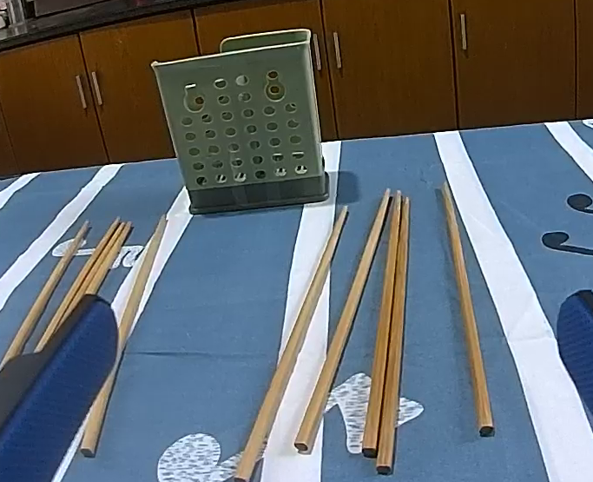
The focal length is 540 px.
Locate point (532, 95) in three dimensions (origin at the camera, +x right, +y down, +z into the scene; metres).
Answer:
(0.746, -0.445, 1.523)

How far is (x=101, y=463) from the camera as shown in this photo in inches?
9.91

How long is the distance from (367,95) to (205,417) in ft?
4.617

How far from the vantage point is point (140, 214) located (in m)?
0.502

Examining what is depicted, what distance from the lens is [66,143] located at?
1.662 meters

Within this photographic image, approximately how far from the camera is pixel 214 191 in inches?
18.78

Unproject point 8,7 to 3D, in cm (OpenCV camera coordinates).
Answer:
(-124.3, -91.9, 185.5)

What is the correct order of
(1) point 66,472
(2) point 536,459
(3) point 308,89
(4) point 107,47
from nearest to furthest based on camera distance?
(2) point 536,459 → (1) point 66,472 → (3) point 308,89 → (4) point 107,47

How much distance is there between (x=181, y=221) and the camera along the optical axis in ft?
1.578

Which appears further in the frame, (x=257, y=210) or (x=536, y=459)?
(x=257, y=210)

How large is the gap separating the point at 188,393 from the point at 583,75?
1.654 meters

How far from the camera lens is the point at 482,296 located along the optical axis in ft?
1.068

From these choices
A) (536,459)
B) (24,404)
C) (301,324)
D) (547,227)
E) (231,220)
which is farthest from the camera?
(231,220)

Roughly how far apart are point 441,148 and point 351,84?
1066 millimetres

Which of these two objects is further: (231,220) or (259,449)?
(231,220)

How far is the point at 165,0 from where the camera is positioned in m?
1.472

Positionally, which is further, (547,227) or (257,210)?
(257,210)

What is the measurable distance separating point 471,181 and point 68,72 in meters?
1.471

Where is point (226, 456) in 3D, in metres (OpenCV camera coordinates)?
(-0.036, 0.108, 0.251)

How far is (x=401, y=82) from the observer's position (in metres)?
1.527

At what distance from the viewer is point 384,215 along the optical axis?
1.393 feet

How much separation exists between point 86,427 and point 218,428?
7.5 cm

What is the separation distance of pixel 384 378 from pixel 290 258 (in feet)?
0.483
